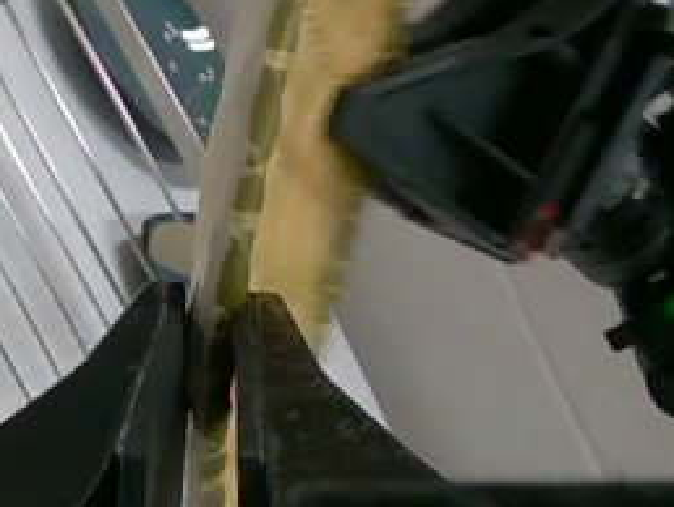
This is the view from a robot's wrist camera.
Query: How far off is the surface at x=429, y=317 from whoever took this picture? (Unit: centimetres) Number only.
Result: 96.1
Query: the camera and the surface at x=262, y=98 less than 6 cm apart?
Result: nope
Query: Okay, how far behind the surface at x=296, y=367 does the surface at x=500, y=244 sit? (Unit: centimetres) Number only.
Result: 21.3
Query: what depth is the surface at x=66, y=495 at
(Unit: centimetres) Number only.
Result: 7.4
Query: How much distance separates the camera from the surface at x=612, y=108? (Unit: centimetres) Number only.
Result: 32.6
Query: What's the depth to the surface at x=463, y=134? (Unit: centimetres) Number only.
Result: 30.2
Query: Based on this photo, what's the distance between the surface at x=429, y=317 and the surface at x=612, y=108? (Unit: centimetres) Number only.
Result: 64.3
